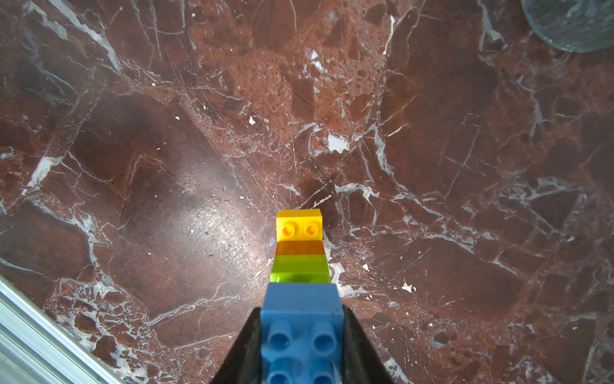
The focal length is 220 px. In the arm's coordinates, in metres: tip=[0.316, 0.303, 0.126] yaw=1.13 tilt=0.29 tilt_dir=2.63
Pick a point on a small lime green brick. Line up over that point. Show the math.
Small lime green brick: pixel (295, 268)
Where the gripper would land: (301, 316)
Offset right in the image ~ -0.003 m
Offset up in the image ~ 0.009 m
Image right, in the arm's axes = (cos(yaw), sin(yaw)) = (cos(1.13), sin(1.13)) = (0.427, 0.904)
Image up, in the arm's axes = (-sin(yaw), cos(yaw)) = (-0.904, 0.427)
Move = offset right * image right + offset up * image up = -0.003 * (0.427, 0.904) + 0.009 * (-0.904, 0.427) = (-0.009, 0.001) m
Target = tip + move = (0.316, 0.303) + (-0.009, 0.001) = (0.307, 0.304) m
Distance to move = sqrt((-0.009)**2 + 0.001**2) = 0.009 m
Lined up before moving (within 0.02 m)? 0.009 < 0.02, so yes
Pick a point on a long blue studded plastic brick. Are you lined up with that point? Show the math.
Long blue studded plastic brick: pixel (301, 315)
Where the gripper would land: (301, 316)
Offset right in the image ~ 0.000 m
Offset up in the image ~ 0.010 m
Image right, in the arm's axes = (cos(yaw), sin(yaw)) = (cos(1.13), sin(1.13)) = (0.427, 0.904)
Image up, in the arm's axes = (-sin(yaw), cos(yaw)) = (-0.904, 0.427)
Move = offset right * image right + offset up * image up = 0.000 * (0.427, 0.904) + 0.010 * (-0.904, 0.427) = (-0.009, 0.004) m
Target = tip + move = (0.316, 0.303) + (-0.009, 0.004) = (0.307, 0.307) m
Distance to move = sqrt((-0.009)**2 + 0.004**2) = 0.010 m
Lined up (within 0.02 m)? 0.010 < 0.02, so yes
